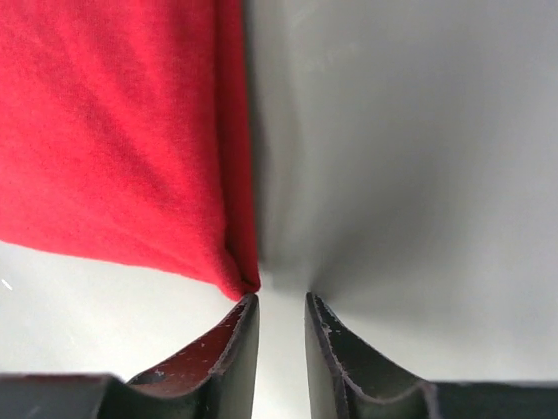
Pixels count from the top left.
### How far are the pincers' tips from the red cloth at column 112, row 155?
7.8 centimetres.

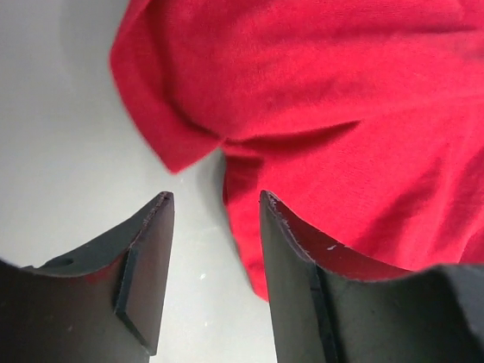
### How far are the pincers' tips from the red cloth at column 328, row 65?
10.0 centimetres.

